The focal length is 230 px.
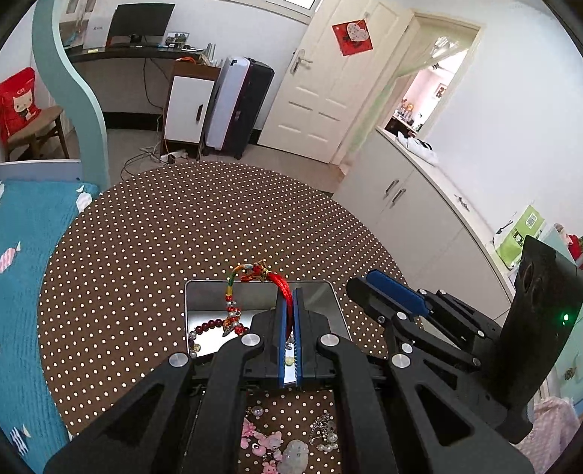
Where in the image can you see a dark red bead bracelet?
(214,326)

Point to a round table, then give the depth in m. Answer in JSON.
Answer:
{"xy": [199, 228], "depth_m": 0.296}

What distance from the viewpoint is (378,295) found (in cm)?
14.3

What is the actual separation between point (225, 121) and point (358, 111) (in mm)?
1342

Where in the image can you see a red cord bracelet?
(283,286)

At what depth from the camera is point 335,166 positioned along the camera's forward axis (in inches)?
99.10

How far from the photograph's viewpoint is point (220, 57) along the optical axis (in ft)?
4.582

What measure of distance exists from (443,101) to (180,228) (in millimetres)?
1779

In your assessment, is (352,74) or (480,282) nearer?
(480,282)

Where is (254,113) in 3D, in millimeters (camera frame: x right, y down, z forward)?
(-269, -900, 1498)

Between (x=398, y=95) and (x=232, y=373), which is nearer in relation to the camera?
(x=232, y=373)

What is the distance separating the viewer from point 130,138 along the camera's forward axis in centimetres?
149.0

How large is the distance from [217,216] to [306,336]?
273mm

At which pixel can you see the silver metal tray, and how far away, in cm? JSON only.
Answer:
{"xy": [326, 296], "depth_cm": 23.3}

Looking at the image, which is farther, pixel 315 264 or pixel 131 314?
pixel 315 264

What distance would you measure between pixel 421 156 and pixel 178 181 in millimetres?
1269

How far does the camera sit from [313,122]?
79.87 inches

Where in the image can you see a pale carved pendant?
(294, 459)

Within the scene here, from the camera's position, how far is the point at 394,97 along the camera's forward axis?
1.962 m

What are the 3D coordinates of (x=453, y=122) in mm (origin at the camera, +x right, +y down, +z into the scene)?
(1087, -765, 1118)

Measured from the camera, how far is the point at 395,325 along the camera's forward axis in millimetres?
115

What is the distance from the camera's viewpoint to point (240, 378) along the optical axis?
0.205 ft
